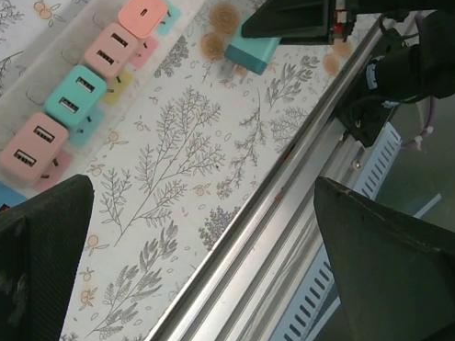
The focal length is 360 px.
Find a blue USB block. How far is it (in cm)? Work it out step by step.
Pixel: (76, 96)
Edges: (57, 120), (94, 74)
Span in pixels = sqrt((94 - 57)^2 + (120 - 74)^2) = 59 px
Physical span: about 3.9 cm
Depth = focal length * physical span / span in pixels = 360 * 3.9 / 59 = 23.8 cm
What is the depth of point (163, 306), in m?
0.308
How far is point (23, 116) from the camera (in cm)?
25.8
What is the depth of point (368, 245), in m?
0.098
